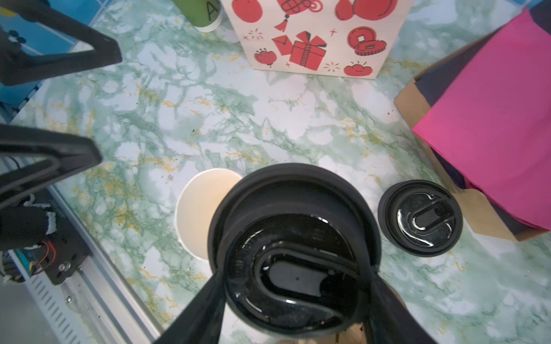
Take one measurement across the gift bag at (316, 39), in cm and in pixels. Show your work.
Actual span: about 20.5 cm
Opposite edges: (239, 39), (394, 39)
Span in pixels = 394 - 239 = 155 px
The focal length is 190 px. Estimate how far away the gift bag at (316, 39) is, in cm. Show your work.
Distance from the camera = focal length * actual span / span in pixels = 190 * 20.5 / 155 = 25.1 cm
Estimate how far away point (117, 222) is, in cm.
32.6
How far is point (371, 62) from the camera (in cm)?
27.1
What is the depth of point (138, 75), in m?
0.367
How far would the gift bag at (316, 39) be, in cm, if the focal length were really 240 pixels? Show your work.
Distance from the camera = focal length * actual span / span in pixels = 240 * 20.5 / 155 = 31.7 cm
